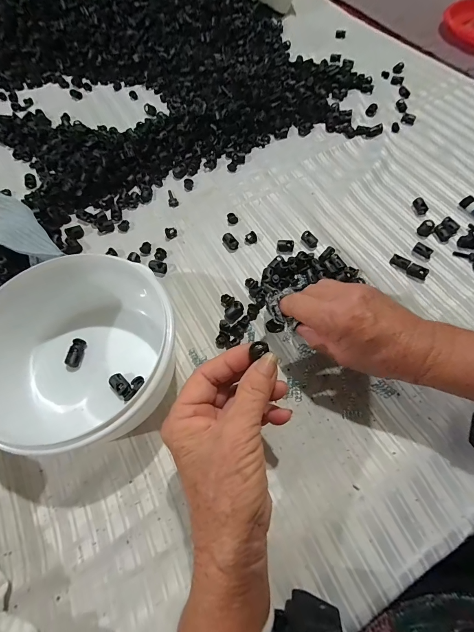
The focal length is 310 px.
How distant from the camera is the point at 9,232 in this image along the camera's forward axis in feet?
1.126

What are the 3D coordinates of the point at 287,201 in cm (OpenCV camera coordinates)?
(6.6, -14.9, 40.3)

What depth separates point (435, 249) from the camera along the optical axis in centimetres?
35.9

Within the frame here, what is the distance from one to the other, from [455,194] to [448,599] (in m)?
0.441

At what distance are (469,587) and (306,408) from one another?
232 mm

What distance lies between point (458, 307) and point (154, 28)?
66.5cm

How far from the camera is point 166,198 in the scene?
409mm

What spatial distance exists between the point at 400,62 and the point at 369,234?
0.396 m

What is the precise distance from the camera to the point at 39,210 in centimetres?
38.3

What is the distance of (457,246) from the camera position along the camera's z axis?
0.358 metres

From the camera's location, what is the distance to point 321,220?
15.10 inches

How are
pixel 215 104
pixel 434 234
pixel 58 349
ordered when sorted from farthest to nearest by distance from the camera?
1. pixel 215 104
2. pixel 434 234
3. pixel 58 349

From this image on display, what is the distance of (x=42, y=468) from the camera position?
0.857 ft

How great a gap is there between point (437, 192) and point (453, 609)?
44.7 centimetres

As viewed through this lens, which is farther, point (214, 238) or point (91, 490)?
point (214, 238)

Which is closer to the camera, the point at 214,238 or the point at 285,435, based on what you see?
the point at 285,435

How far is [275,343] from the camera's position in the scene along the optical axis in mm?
314

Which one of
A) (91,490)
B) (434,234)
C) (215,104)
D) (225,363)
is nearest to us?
(225,363)

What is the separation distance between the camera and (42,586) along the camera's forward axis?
8.95 inches

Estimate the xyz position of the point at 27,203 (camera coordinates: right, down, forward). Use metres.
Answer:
(-0.264, -0.142, 0.392)

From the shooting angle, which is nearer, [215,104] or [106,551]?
[106,551]

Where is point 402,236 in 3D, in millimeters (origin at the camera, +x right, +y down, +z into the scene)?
(197, -94, 369)

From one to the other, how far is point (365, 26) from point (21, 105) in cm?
64.9
